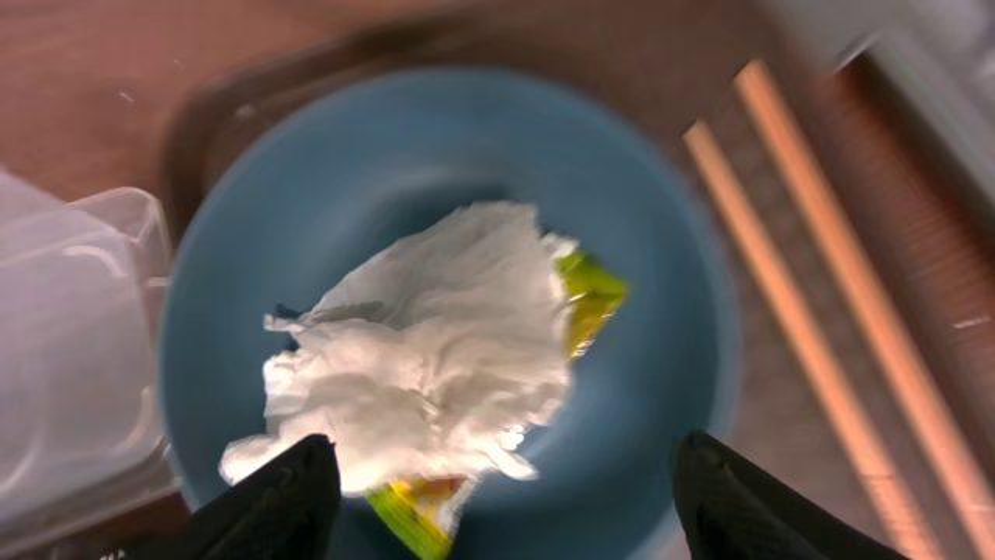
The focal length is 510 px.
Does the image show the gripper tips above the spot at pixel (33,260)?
No

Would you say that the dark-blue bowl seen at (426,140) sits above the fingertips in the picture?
Yes

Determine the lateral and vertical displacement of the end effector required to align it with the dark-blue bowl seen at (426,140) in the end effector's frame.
Left 3cm; up 3cm

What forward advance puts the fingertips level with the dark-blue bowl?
About 15cm

